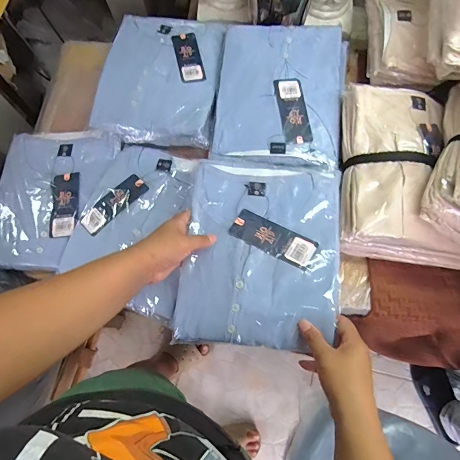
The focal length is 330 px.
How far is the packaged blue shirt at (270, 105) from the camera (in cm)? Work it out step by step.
Edges: (280, 25), (280, 162)
True size ≈ 23.3 cm
Apparent size = 162 - 25 = 137 px
Distance = focal length * true size / apparent size = 330 * 23.3 / 137 = 56.1 cm
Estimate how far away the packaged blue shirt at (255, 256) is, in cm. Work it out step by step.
Edges: (248, 161), (248, 345)
True size ≈ 25.4 cm
Apparent size = 345 - 161 = 184 px
Distance = focal length * true size / apparent size = 330 * 25.4 / 184 = 45.6 cm
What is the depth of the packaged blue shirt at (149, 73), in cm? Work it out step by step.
Edges: (164, 17), (147, 144)
True size ≈ 23.3 cm
Apparent size = sqrt((164 - 147)^2 + (144 - 17)^2) = 128 px
Distance = focal length * true size / apparent size = 330 * 23.3 / 128 = 60.1 cm
